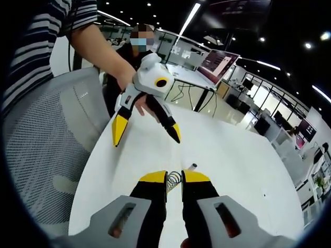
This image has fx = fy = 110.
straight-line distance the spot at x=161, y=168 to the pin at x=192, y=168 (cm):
8
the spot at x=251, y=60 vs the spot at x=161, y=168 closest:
spot at x=161, y=168
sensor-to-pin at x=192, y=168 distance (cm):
22
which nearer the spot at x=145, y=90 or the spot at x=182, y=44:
spot at x=145, y=90
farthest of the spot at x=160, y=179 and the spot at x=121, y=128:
spot at x=121, y=128
